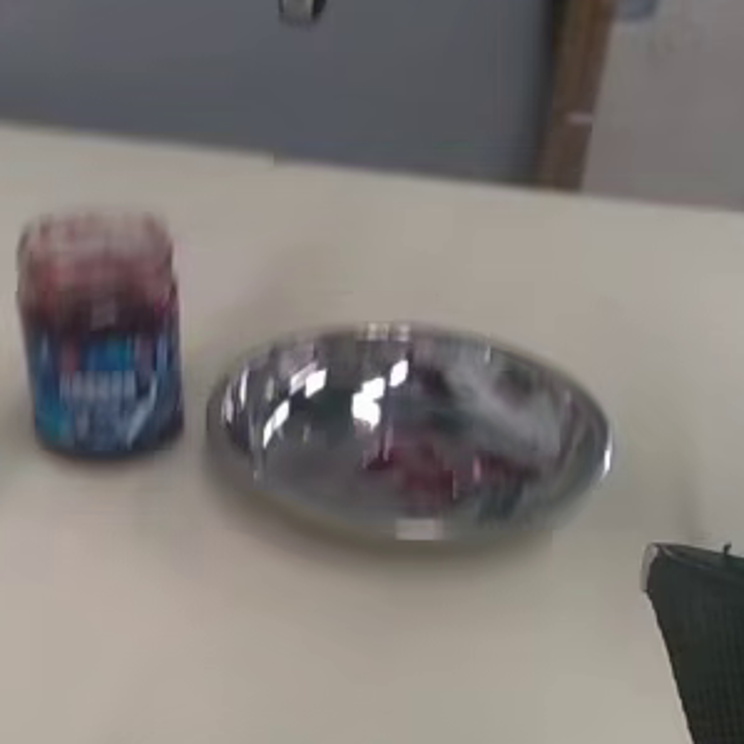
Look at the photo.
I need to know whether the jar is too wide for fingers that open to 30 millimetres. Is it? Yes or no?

yes

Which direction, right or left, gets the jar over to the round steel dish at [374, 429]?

right

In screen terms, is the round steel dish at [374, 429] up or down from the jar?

down

